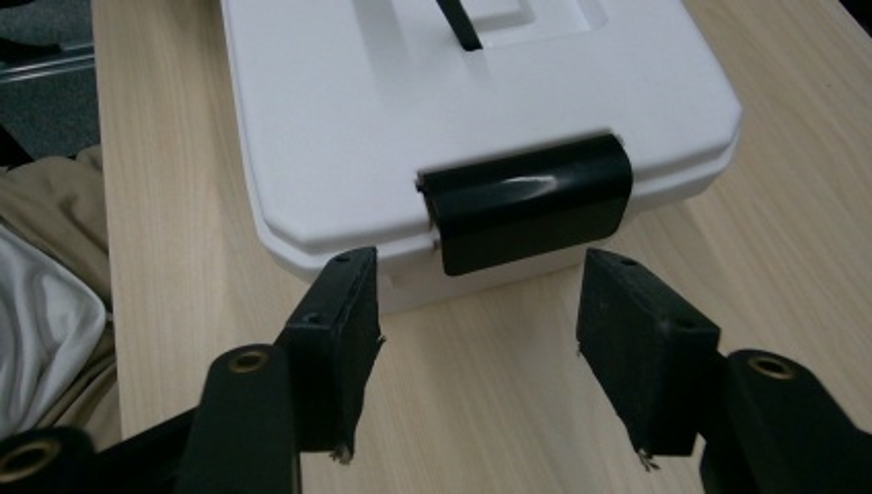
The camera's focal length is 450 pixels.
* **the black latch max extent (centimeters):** 6.6
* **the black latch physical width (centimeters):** 3.5
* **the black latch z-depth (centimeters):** 14.4
